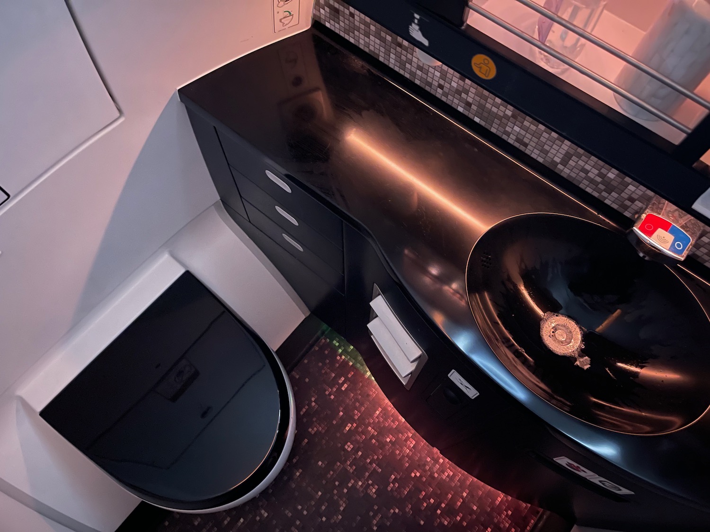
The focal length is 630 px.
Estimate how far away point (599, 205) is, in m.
0.869
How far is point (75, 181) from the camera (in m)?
0.890
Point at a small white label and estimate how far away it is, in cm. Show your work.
Location: (592, 476)
Edge pixels: (554, 458), (632, 494)
Span in pixels = √((632 - 554)² + (494 - 458)²) = 86 px
Actual span ≈ 11.0 cm
Distance = focal length · actual span / span in pixels = 630 · 11.0 / 86 = 80.6 cm
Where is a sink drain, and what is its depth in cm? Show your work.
Location: (563, 337)
Edge pixels: (543, 314), (588, 367)
Span in pixels = √((588 - 543)² + (367 - 314)²) = 70 px
Actual span ≈ 9.3 cm
Distance = focal length · actual span / span in pixels = 630 · 9.3 / 70 = 83.7 cm
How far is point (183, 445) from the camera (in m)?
1.018
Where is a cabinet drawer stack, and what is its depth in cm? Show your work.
Location: (279, 220)
Edge pixels: (188, 109), (343, 326)
Span in pixels = √((343 - 188)² + (326 - 109)²) = 267 px
Actual span ≈ 44.6 cm
Distance = focal length · actual span / span in pixels = 630 · 44.6 / 267 = 105.2 cm
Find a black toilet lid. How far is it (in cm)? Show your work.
Location: (179, 404)
Edge pixels: (45, 419), (288, 391)
Span in pixels = √((288 - 45)² + (419 - 391)²) = 245 px
Actual span ≈ 40.6 cm
Distance = focal length · actual span / span in pixels = 630 · 40.6 / 245 = 104.4 cm
